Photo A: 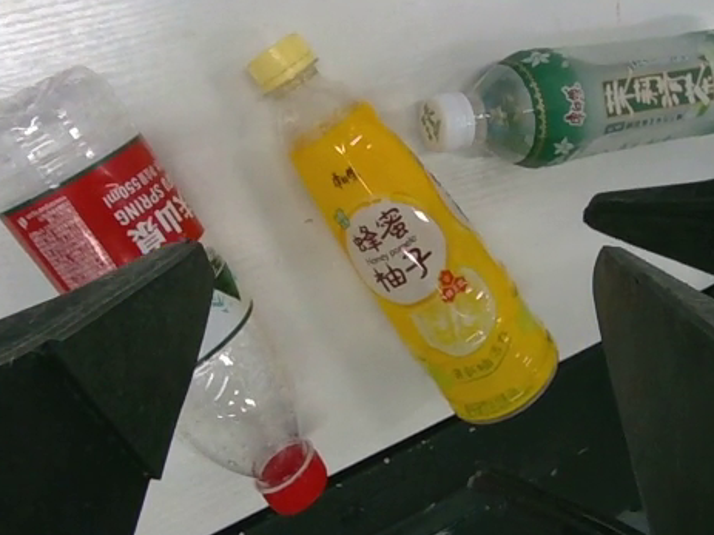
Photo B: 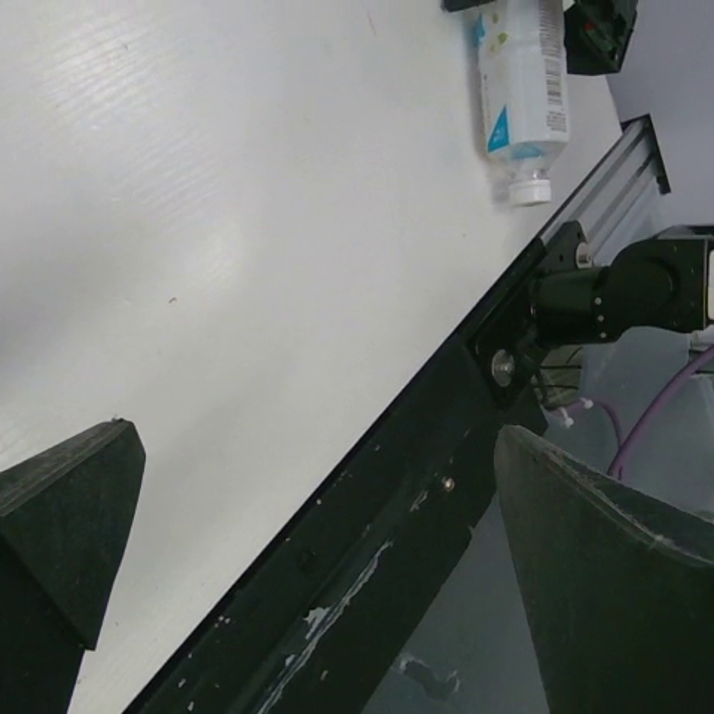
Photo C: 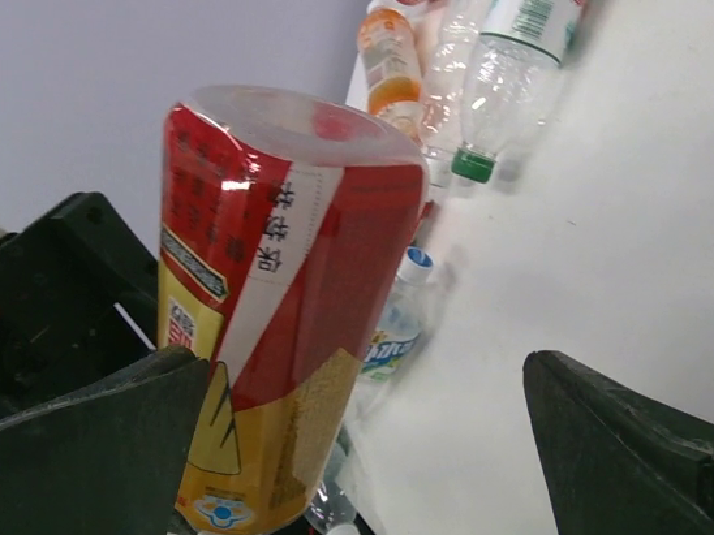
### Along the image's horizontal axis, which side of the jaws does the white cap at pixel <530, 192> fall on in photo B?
right

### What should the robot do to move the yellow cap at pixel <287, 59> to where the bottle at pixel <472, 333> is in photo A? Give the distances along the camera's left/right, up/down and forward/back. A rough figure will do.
0.09 meters to the right / 0.13 meters down / 0.02 meters forward

